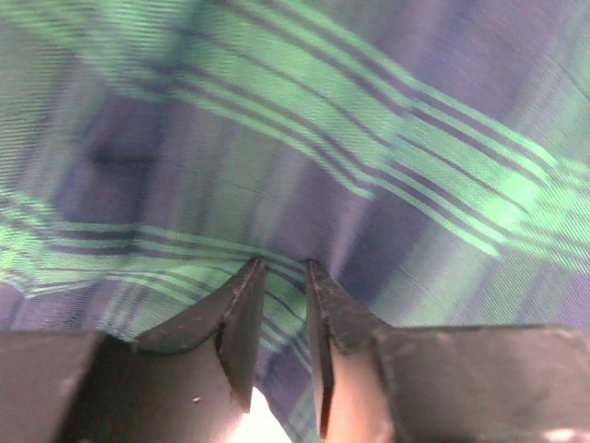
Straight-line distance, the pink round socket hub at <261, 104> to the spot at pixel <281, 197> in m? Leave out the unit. not visible
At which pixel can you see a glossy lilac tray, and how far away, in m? no glossy lilac tray visible
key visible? no
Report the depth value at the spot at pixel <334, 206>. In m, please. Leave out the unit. 0.133
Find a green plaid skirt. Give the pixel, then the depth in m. <387, 138>, 0.132 meters
